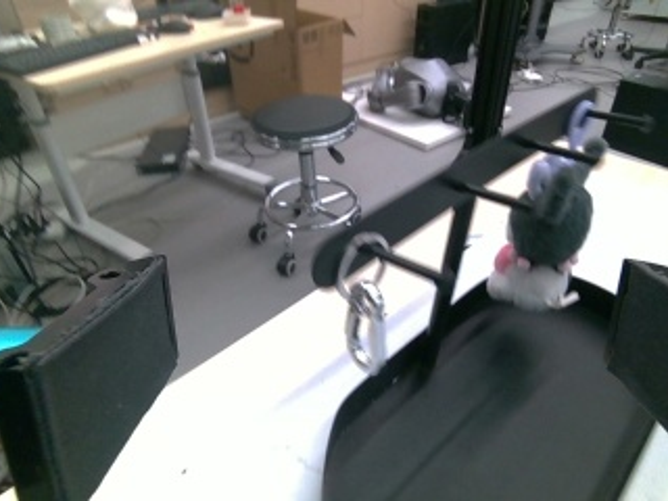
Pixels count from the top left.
> What's the spatial distance between the surface at (199, 44) and the surface at (332, 67) in meters? Just the number.
1.02
> Which object, the surface at (320, 80) or the surface at (491, 128), has more distance to the camera?
surface at (320, 80)
> The surface at (491, 128) from the surface at (314, 424), distance in meters? Just the number.
1.29
> How far from the camera would you say the surface at (314, 424) is in meters? Just the number.
0.33
> Between the surface at (385, 159) and the surface at (376, 378), how far is it in meters? Just the number.
1.85
> Say which is nearer to the lens: the surface at (199, 44) or the surface at (385, 159).
surface at (199, 44)
> Camera-to-surface at (376, 378) range in meters? Just the number.
0.32
